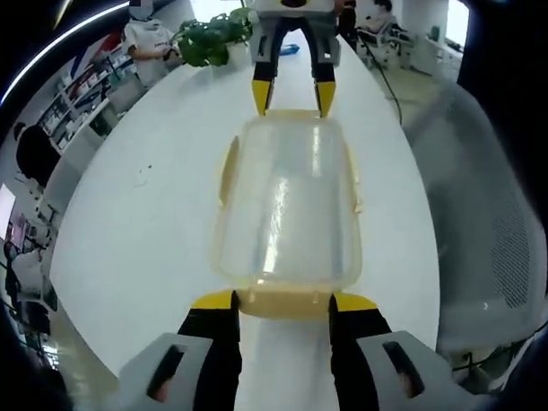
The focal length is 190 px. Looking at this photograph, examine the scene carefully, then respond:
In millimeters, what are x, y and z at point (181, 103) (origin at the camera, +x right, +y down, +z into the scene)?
(-335, -361, 553)

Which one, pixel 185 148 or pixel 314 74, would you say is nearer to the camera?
pixel 314 74

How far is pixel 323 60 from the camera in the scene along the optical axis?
156 millimetres

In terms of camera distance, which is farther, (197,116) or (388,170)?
(197,116)

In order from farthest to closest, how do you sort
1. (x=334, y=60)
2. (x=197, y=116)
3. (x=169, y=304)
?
(x=197, y=116), (x=169, y=304), (x=334, y=60)

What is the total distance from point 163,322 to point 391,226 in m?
0.372

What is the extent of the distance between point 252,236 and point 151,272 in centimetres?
21.5

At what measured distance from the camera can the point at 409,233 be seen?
22.3cm

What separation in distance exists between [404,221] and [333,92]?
0.674ft

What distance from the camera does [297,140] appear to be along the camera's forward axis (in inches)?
8.30

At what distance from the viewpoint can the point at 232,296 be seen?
0.101 m

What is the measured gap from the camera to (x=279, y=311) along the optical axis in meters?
0.108

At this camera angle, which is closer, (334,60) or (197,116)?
(334,60)

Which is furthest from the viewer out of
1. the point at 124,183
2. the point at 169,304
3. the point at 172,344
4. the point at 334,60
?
the point at 124,183

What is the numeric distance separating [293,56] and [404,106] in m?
1.670

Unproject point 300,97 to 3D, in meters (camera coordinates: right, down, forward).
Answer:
(0.064, -0.277, 0.428)

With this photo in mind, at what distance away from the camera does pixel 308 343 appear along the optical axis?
182 mm

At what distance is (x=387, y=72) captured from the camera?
1.929 meters

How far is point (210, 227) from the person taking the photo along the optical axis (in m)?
0.283

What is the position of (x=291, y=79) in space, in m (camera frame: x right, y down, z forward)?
(0.049, -0.390, 0.494)

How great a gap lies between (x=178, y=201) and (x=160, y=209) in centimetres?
4.8

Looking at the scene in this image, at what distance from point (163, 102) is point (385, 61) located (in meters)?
3.433

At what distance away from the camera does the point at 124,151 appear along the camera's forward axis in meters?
0.491
